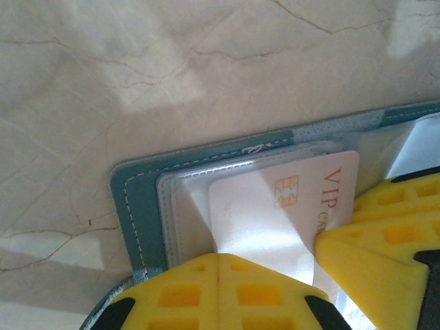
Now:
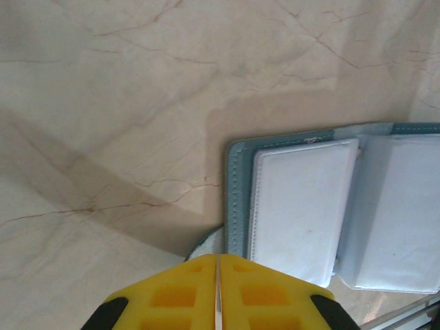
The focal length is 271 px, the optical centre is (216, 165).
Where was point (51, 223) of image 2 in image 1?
out of view
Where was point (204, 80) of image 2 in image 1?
[42, 75]
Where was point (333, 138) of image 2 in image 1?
[293, 142]
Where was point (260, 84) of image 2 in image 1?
[156, 71]
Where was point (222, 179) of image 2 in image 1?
[120, 219]
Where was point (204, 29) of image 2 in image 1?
out of view
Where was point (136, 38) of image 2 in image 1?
out of view
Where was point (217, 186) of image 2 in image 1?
[114, 229]
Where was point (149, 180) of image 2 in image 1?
out of view
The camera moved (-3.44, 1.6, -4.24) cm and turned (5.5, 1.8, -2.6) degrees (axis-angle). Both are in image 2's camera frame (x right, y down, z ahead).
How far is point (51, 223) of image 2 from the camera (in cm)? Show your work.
Same point in image 1: out of view, so can't triangulate
Estimated depth ≈ 9.6 cm
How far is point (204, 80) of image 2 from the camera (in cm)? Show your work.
Same point in image 1: (42, 75)
Lens distortion: small
Without the rotation = (42, 75) rotated by (-5.5, -1.8, 2.6) degrees = (39, 94)
Parallax in x = 39 − 204 = -165 px
Pixels from centre = 39 − 216 = -177 px
Depth = (focal length × move right − pixels from centre × move ahead) ÷ parallax = (271 × (-3.44) − (-177) × (-4.24)) ÷ (-165) = (-932.24 − 750.48) ÷ (-165) = -1682.72 ÷ (-165) = 10.2 cm
